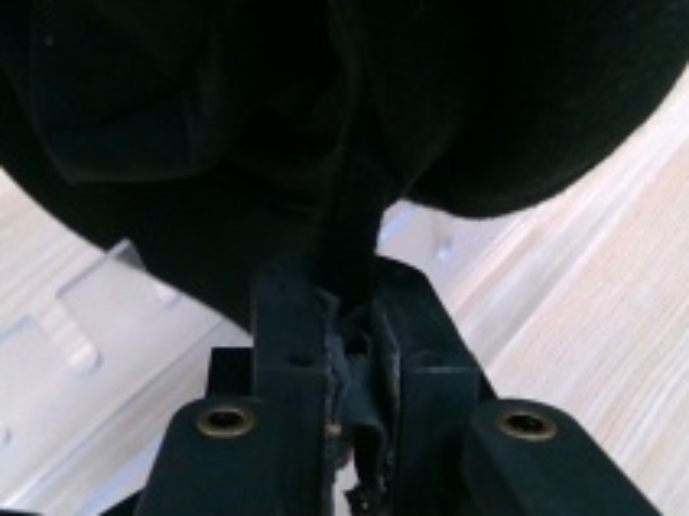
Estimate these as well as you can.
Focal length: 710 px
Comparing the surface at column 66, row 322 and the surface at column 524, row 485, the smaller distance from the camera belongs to the surface at column 524, row 485.
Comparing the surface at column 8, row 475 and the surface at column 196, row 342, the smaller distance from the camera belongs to the surface at column 8, row 475.
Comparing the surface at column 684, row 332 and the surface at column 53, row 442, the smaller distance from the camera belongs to the surface at column 53, row 442.
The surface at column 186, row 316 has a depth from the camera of 26.1 cm.
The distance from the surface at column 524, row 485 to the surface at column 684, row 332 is 24.5 cm.
